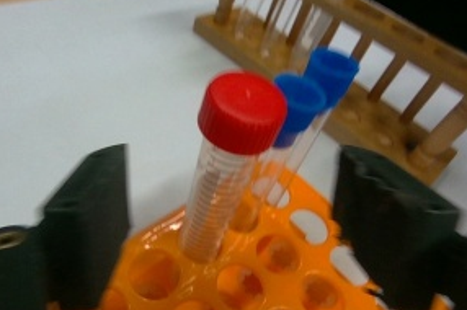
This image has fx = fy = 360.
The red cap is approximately 2.0cm in width.
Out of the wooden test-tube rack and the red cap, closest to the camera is the red cap.
